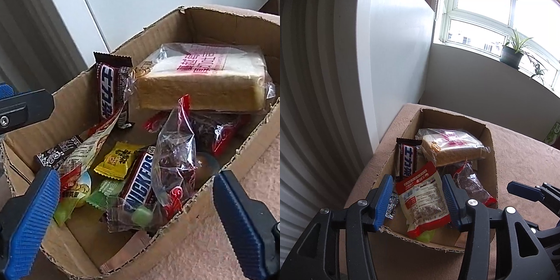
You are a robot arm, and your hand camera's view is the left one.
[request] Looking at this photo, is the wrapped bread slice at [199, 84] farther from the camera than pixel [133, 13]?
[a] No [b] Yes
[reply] a
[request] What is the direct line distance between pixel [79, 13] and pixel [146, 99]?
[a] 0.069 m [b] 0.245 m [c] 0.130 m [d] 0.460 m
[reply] c
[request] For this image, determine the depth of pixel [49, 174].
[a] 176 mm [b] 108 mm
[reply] b
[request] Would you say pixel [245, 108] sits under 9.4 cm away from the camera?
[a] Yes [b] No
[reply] b
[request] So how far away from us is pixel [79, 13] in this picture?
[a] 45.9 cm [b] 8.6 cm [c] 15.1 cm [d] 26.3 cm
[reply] d
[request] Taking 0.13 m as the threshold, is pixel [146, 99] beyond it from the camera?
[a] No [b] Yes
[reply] b
